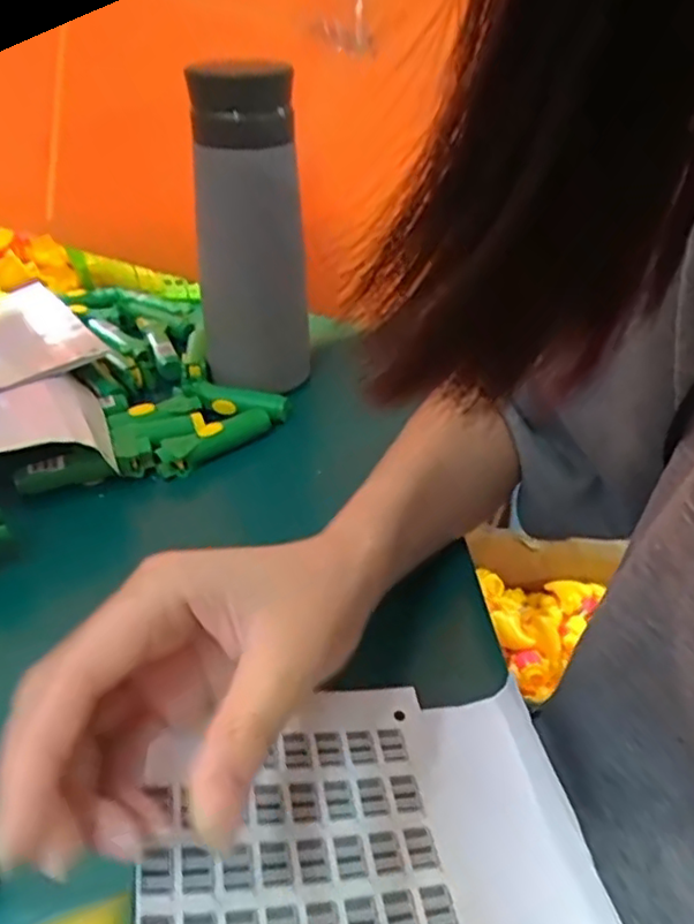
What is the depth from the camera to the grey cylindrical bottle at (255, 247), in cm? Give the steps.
Edges: (241, 61), (261, 391)
Actual size parallel to the image plane ≈ 22.0 cm
Apparent size = √((261 − 241)² + (391 − 61)²) = 331 px
Focal length ≈ 720 px
Depth = focal length × actual size ÷ apparent size = 720 × 22.0 ÷ 331 = 47.9 cm
